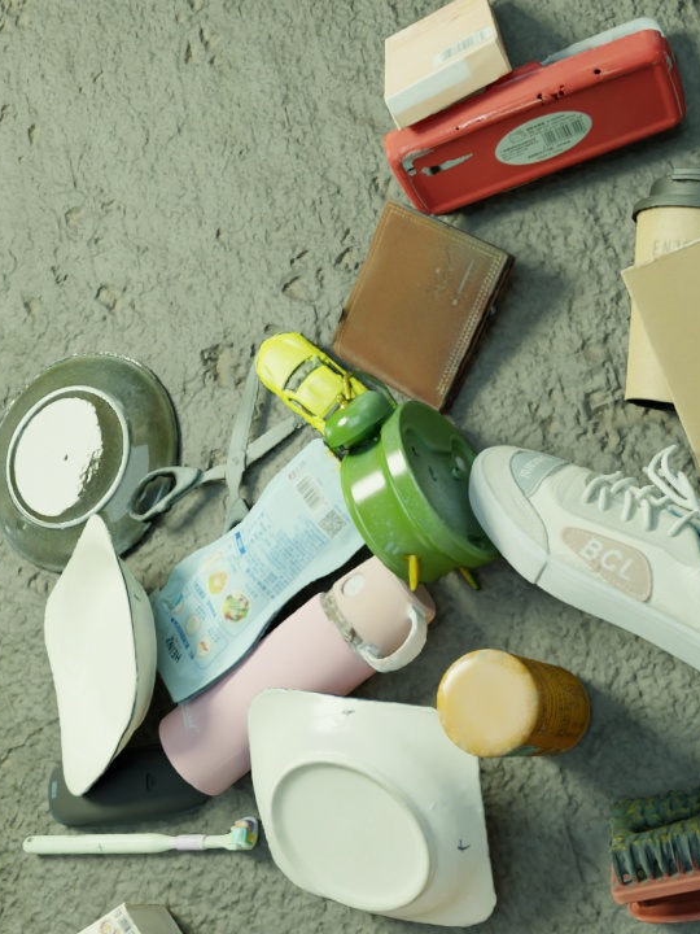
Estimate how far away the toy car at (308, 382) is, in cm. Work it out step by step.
Edges: (261, 343), (341, 408)
Actual span parallel to the image plane ≈ 7.4 cm
Span in the image = √((341 − 261)² + (408 − 343)²) = 103 px
Focal length ≈ 1190 px
Distance = focal length × actual span ÷ span in the image = 1190 × 7.4 ÷ 103 = 85.5 cm
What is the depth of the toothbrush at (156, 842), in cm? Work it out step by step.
Edges: (23, 841), (259, 834)
Actual span parallel to the image plane ≈ 16.7 cm
Span in the image = √((259 − 23)² + (841 − 834)²) = 236 px
Distance = focal length × actual span ÷ span in the image = 1190 × 16.7 ÷ 236 = 84.2 cm
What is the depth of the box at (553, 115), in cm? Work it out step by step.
Edges: (394, 176), (676, 62)
Actual span parallel to the image plane ≈ 21.2 cm
Span in the image = √((676 − 394)² + (176 − 62)²) = 304 px
Distance = focal length × actual span ÷ span in the image = 1190 × 21.2 ÷ 304 = 83.0 cm
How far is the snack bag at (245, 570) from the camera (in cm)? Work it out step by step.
Edges: (158, 659), (342, 489)
Actual span parallel to the image plane ≈ 17.3 cm
Span in the image = √((342 − 158)² + (659 − 489)²) = 251 px
Distance = focal length × actual span ÷ span in the image = 1190 × 17.3 ÷ 251 = 82.0 cm
